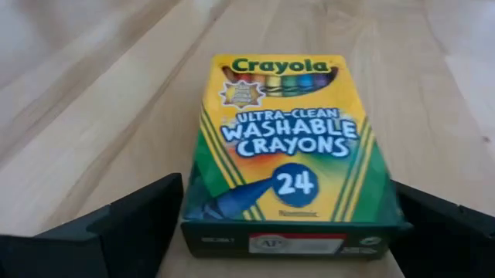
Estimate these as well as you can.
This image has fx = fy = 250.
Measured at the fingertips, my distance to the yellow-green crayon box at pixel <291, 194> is 0.029 metres.
